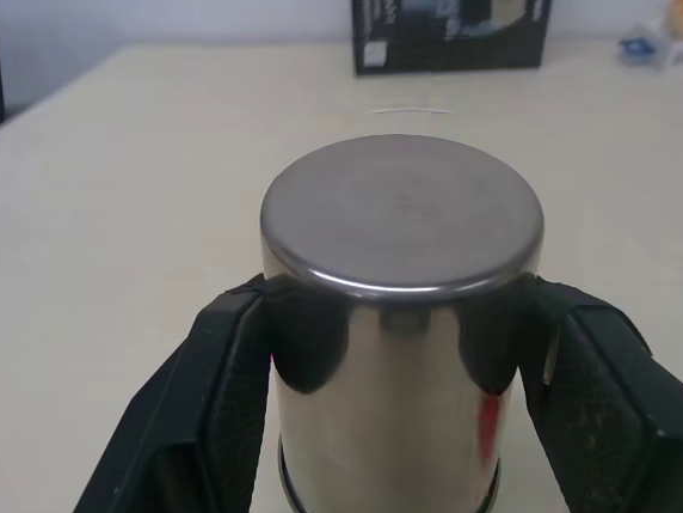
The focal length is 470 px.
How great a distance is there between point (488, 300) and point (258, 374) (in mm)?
42

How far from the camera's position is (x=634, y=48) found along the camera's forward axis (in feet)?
1.473

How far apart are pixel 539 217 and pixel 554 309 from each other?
1.7 cm

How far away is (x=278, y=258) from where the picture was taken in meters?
0.081

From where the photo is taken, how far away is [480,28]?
1.495 ft

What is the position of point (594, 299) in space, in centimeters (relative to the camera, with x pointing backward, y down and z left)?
(-7.8, 0.7, -4.2)

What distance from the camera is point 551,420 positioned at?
79 millimetres

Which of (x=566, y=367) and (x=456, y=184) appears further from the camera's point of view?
(x=456, y=184)

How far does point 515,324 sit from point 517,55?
0.461 meters

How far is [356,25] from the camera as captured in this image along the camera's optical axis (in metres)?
0.465

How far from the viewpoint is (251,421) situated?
0.078m

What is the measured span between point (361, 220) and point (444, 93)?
0.391 m

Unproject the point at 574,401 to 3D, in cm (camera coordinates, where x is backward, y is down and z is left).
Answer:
(-7.1, 2.2, -3.6)

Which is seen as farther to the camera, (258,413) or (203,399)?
(258,413)

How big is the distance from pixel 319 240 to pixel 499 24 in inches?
18.21

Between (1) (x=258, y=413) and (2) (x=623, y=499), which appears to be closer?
(2) (x=623, y=499)

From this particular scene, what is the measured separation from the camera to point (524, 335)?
0.088 meters

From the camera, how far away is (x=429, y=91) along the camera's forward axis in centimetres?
44.5

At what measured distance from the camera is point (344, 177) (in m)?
0.099

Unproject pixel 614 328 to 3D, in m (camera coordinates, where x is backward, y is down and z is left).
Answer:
(-0.070, 0.011, -0.041)
